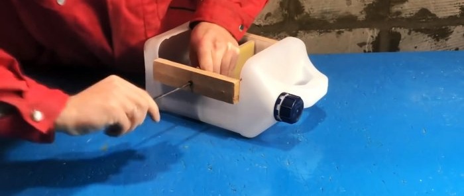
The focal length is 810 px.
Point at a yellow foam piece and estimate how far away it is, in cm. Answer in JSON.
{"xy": [243, 57], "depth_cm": 122.9}
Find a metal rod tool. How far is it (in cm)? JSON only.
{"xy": [174, 91], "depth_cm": 117.7}
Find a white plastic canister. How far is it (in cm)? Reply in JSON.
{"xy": [258, 85], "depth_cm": 112.3}
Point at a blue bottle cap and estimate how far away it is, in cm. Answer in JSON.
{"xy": [288, 108], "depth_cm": 111.5}
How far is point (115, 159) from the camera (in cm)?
111.2
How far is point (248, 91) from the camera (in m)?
1.130
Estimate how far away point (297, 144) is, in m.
1.150
